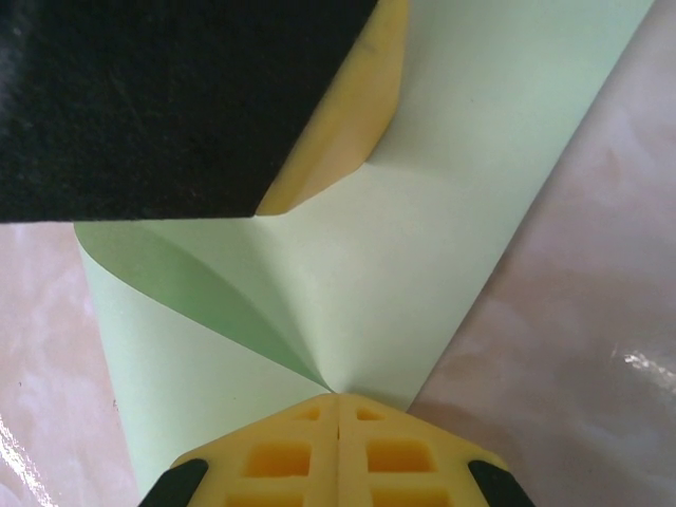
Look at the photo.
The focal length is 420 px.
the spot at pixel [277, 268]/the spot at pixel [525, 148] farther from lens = the spot at pixel [277, 268]
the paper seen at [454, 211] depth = 8.5 cm
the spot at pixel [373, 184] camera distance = 9.1 cm
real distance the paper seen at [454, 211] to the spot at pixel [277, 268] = 4.3 cm
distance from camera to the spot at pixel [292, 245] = 9.8 cm
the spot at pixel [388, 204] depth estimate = 9.0 cm
